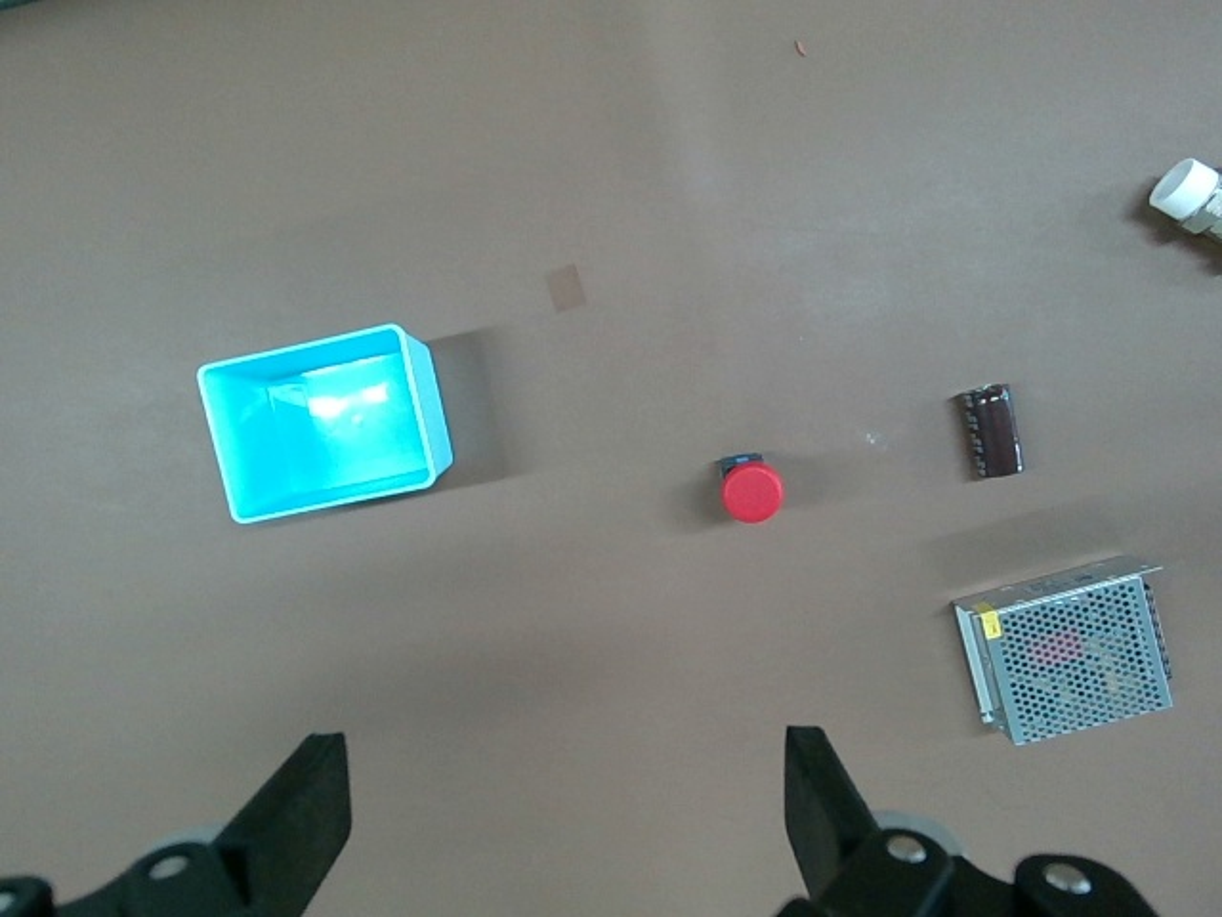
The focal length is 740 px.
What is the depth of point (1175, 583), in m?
0.53
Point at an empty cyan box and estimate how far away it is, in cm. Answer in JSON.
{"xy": [323, 421], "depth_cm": 55.8}
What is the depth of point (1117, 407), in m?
0.52
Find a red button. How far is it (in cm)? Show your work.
Location: (751, 491)
Edge pixels: (720, 493), (783, 493)
Span in pixels = 783 - 720 = 63 px
Real span ≈ 4.0 cm
Distance from the camera = focal length · real span / span in pixels = 740 · 4.0 / 63 = 47.0 cm
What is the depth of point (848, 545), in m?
0.54
